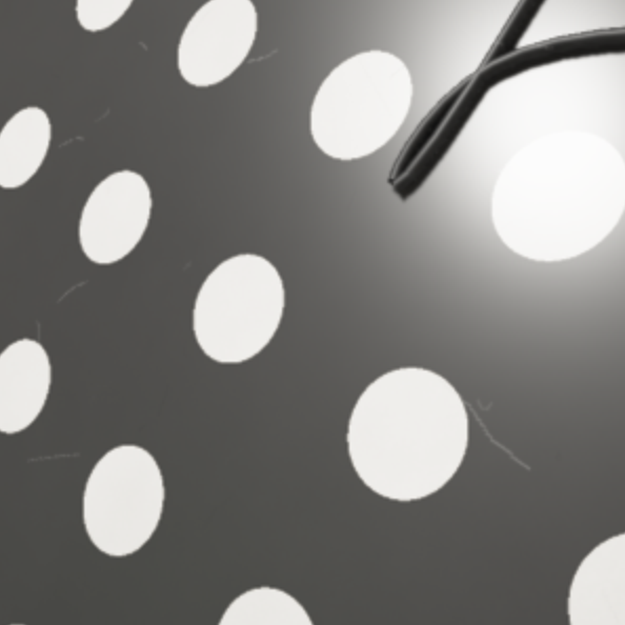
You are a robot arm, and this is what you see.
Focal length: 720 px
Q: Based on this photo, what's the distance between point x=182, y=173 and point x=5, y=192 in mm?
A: 76
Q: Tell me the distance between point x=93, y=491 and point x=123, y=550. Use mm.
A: 19
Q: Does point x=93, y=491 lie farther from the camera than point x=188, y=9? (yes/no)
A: No
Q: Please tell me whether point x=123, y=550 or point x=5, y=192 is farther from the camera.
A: point x=5, y=192
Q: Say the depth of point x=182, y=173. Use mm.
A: 204
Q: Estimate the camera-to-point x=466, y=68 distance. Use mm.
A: 163
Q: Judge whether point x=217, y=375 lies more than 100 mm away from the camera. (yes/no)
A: Yes
